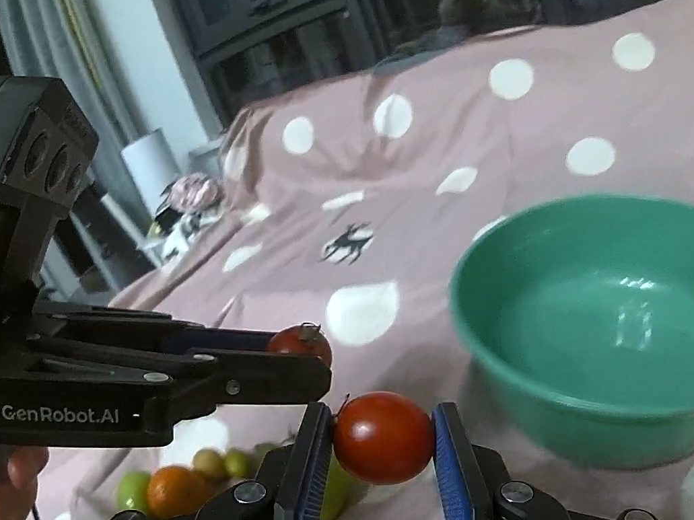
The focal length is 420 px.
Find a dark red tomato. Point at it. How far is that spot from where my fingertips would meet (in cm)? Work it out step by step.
Where the fingertips would meet: pixel (383, 422), depth ≈ 12.9 cm
Dark red tomato: pixel (385, 440), depth ≈ 10.5 cm
Ahead = object depth − fingertip depth = 10.5 − 12.9 = -2.4 cm
Right of the fingertips ≈ 0.0 cm
Down from the fingertips ≈ -0.2 cm
Distance = √(ahead² + right² + down²) = √((-2.4)² + 0.0² + (-0.2)²) = 2.4 cm
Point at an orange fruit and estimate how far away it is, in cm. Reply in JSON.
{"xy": [176, 489], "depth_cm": 23.1}
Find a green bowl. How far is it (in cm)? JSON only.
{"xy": [617, 322], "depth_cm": 27.6}
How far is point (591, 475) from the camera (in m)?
0.192
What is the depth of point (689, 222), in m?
0.232
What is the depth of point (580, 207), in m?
0.285
